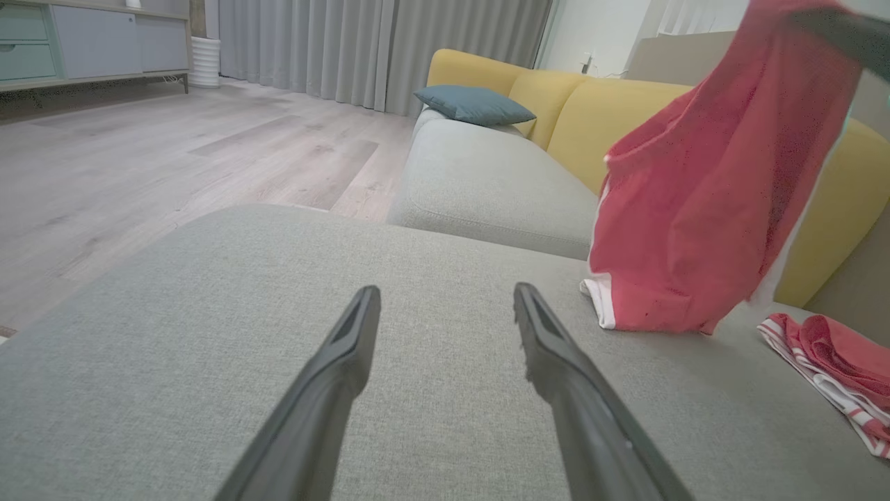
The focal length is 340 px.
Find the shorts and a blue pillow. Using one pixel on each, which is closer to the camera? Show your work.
Shorts: at (703, 208), depth: about 29.0 cm
Blue pillow: at (472, 104), depth: about 161.3 cm
Compare the depths: 29.0 < 161.3
Closer: shorts
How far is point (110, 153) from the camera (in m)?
1.297
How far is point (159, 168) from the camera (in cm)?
128.9
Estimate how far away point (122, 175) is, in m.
1.172
